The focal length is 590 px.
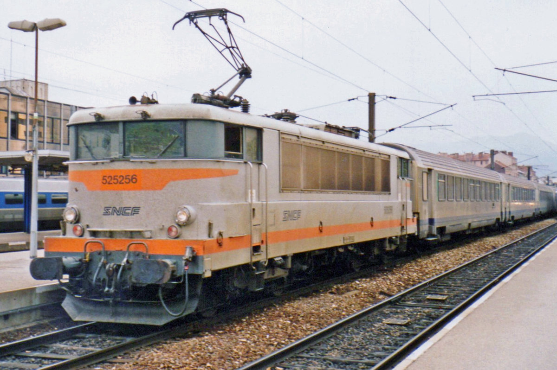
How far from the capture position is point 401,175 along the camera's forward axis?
1583cm

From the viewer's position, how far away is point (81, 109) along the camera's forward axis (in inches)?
349

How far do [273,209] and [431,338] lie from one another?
10.7 ft

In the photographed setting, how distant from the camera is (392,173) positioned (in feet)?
48.8

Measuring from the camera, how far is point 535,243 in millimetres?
24141

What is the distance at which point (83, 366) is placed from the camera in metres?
6.60

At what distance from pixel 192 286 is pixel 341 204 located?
4.60 meters

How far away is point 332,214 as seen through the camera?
11.4m

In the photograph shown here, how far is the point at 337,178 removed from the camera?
11695 mm

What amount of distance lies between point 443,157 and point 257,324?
15.5 meters

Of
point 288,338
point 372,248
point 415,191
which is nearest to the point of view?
point 288,338

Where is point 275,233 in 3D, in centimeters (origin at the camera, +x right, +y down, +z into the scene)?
(-5, 79, 950)

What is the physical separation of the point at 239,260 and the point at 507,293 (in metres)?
5.52

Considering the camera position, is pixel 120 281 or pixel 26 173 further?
pixel 26 173

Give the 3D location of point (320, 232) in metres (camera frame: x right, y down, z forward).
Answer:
(0.79, 0.89, 11.05)

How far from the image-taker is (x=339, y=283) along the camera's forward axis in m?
12.6

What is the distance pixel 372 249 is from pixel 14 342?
8989 mm

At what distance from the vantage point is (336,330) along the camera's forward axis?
8422mm

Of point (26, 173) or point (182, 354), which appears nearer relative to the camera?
point (182, 354)

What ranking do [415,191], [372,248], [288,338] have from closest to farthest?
[288,338] < [372,248] < [415,191]

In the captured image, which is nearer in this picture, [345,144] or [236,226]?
[236,226]

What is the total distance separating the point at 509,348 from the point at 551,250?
47.8 feet

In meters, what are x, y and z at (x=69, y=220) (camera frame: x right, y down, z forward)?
(-3.05, 0.51, 8.64)
